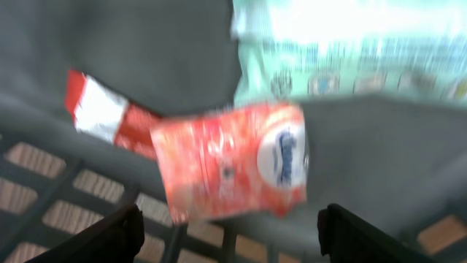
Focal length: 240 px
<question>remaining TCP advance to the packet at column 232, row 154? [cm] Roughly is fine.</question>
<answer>3cm</answer>
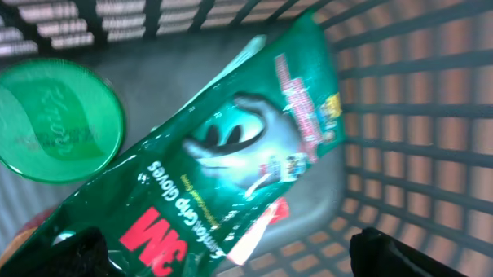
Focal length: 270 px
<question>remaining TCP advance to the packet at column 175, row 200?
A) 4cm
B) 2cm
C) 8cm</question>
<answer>C) 8cm</answer>
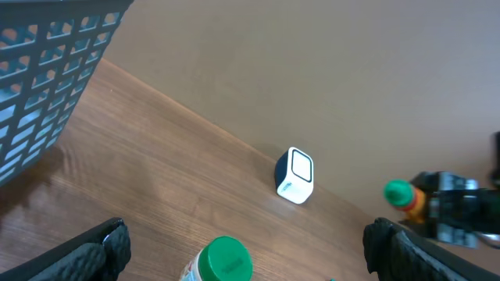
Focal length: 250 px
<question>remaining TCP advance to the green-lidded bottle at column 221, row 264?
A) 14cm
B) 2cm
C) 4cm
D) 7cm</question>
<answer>D) 7cm</answer>
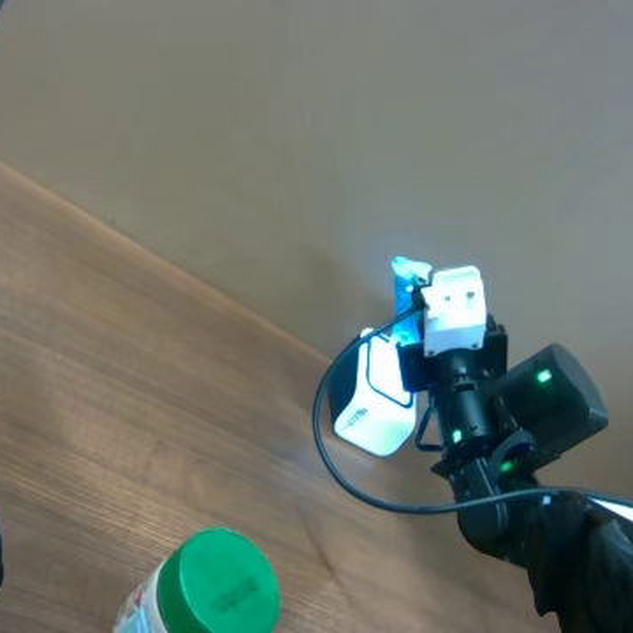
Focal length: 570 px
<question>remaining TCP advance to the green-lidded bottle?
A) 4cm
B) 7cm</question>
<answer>B) 7cm</answer>
